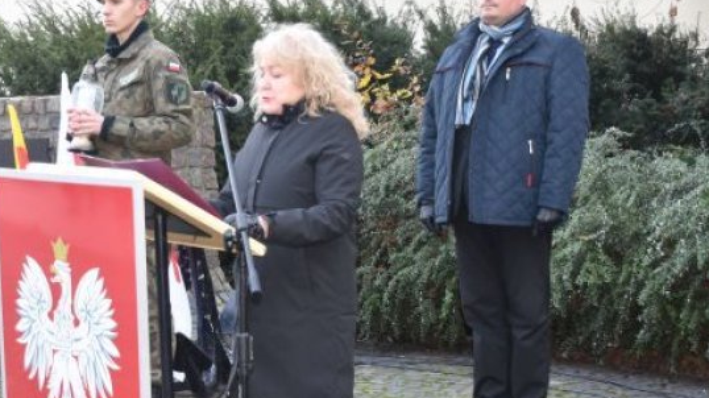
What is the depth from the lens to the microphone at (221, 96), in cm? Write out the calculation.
Opposite edges: (200, 84), (245, 109)
True size parallel to the image plane ≈ 15.6 cm
Size in the image = sqrt((245 - 200)^2 + (109 - 84)^2) = 51 px
Focal length ≈ 1390 px
Depth = focal length * true size / size in the image = 1390 * 15.6 / 51 = 425.2 cm
